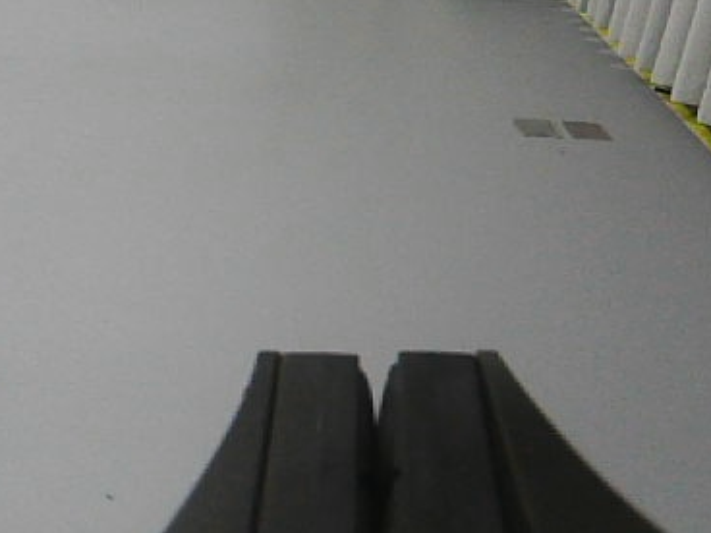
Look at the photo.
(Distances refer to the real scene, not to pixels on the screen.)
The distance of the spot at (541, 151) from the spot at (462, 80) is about 0.49 m.
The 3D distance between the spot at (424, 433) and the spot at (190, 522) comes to 0.03 m.
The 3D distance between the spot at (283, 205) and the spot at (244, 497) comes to 1.95 m.
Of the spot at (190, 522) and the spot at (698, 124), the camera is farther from the spot at (698, 124).
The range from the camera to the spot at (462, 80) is 2.79 m.
